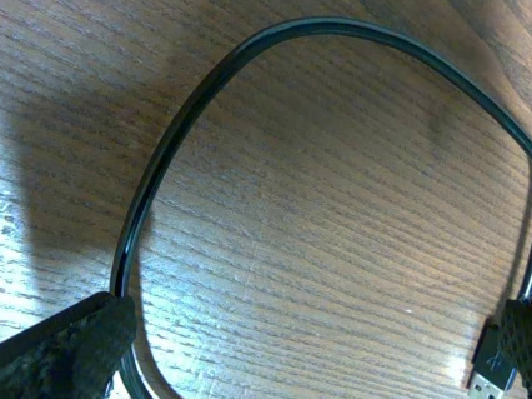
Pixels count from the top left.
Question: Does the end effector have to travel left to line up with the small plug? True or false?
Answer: false

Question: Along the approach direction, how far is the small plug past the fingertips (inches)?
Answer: approximately 1.7 inches

